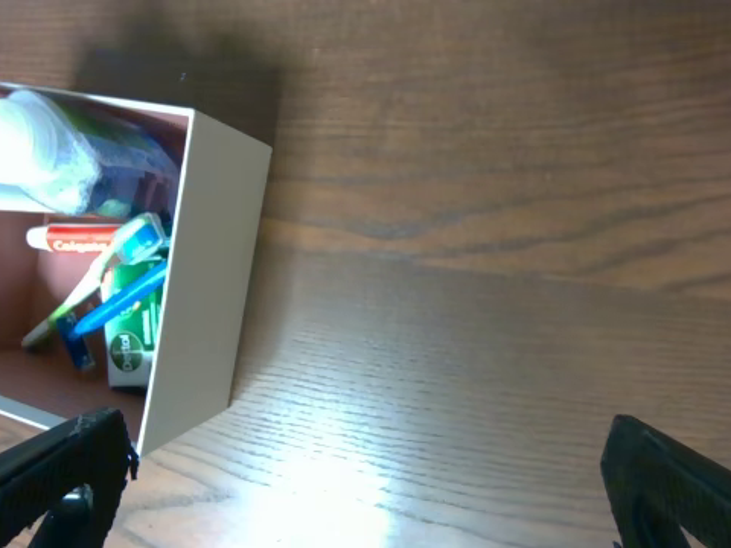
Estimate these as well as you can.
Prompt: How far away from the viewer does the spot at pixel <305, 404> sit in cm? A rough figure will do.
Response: 34 cm.

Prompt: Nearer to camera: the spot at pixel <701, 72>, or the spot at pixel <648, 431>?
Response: The spot at pixel <648, 431>.

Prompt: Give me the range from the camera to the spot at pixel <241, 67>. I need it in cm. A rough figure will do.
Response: 34 cm.

